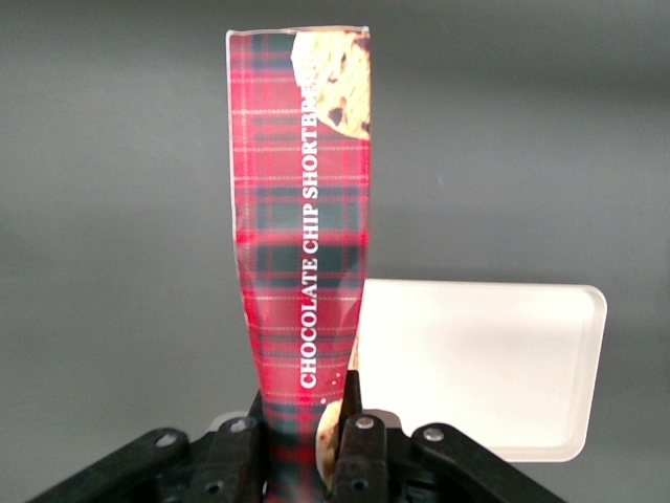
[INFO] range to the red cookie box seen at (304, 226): 4 in
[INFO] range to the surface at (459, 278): 20 in
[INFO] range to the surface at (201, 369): 20 in
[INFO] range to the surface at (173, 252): 19 in
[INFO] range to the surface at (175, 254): 19 in
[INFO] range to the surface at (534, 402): 21 in
